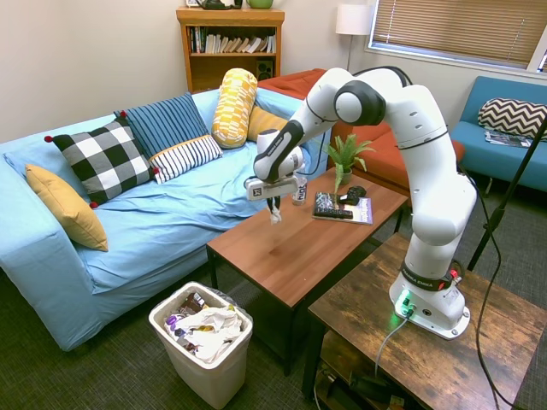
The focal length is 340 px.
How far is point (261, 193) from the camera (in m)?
1.257
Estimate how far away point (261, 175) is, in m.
1.076
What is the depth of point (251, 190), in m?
1.239
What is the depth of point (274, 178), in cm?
107.0
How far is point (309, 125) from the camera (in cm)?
94.0
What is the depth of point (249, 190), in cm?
123.7
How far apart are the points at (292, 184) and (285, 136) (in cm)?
32.9
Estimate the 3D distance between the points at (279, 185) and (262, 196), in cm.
7.4
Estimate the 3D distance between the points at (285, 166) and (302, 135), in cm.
15.7
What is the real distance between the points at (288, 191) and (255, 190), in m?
0.130
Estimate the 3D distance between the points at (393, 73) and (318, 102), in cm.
19.5
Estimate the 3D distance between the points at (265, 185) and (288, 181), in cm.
9.0
